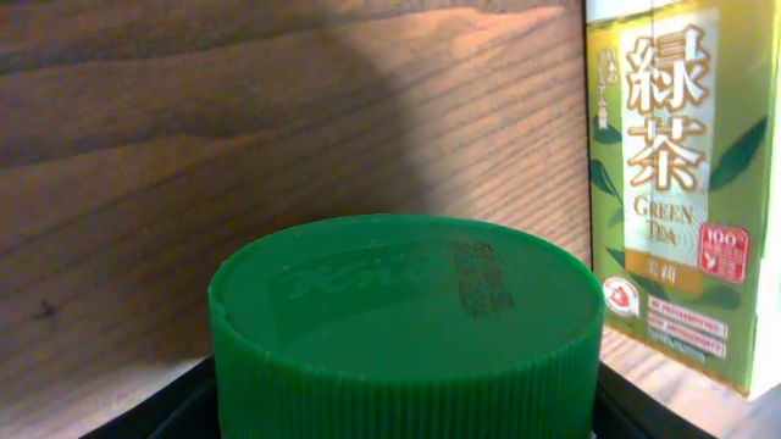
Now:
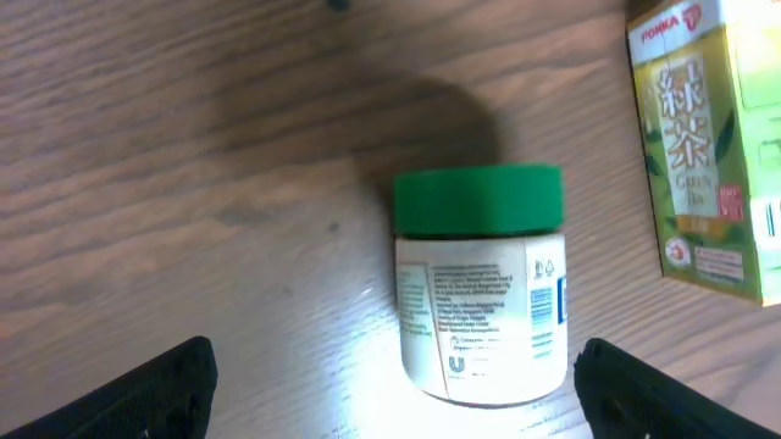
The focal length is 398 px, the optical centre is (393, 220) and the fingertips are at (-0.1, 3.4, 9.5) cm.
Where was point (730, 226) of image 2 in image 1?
[715, 284]
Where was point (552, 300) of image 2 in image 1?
out of view
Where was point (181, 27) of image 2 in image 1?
out of view
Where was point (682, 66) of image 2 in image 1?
[677, 33]
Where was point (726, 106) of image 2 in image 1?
[756, 111]
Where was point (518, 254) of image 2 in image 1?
out of view
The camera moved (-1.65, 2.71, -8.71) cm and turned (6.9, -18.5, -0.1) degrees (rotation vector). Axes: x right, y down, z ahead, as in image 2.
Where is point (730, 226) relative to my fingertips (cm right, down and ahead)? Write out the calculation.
Same point in image 1: (715, 284)
Lens distortion: small
Without the rotation = (715, 284) rotated by (-6.9, 18.5, 0.1) degrees = (1039, 378)
Disparity in x = 1039 - 730 = 309 px
Pixels from centre = 1039 - 393 = 646 px
Depth = (focal length * move right - pixels from centre * move ahead) / disparity = (398 * (-1.65) - 646 * (-8.71)) / 309 = (-656.7 - (-5626.66)) / 309 = 4969.96 / 309 = 16.1 cm
Right of the camera ≈ 13.8 cm
Down from the camera ≈ 0.3 cm
Offset = (right, down, depth) - fingertips = (13.8, 0.3, 16.1) - (-0.1, 3.4, 9.5) = (13.9, -3.1, 6.6) cm
Would the fingertips close on that exact spot? no
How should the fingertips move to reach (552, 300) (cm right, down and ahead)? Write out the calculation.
Same point in image 1: out of view, so can't triangulate
Estimated depth ≈ 13.7 cm
Right of the camera = (x - centre x) * depth / focal length = (552 - 393) * 13.7 / 398 = 5.5 cm
Down from the camera = (y - centre y) * depth / focal length = (300 - 220) * 13.7 / 398 = 2.8 cm
Offset = (right, down, depth) - fingertips = (5.5, 2.8, 13.7) - (-0.1, 3.4, 9.5) = (5.6, -0.6, 4.2) cm
Would the fingertips close on that exact spot? no
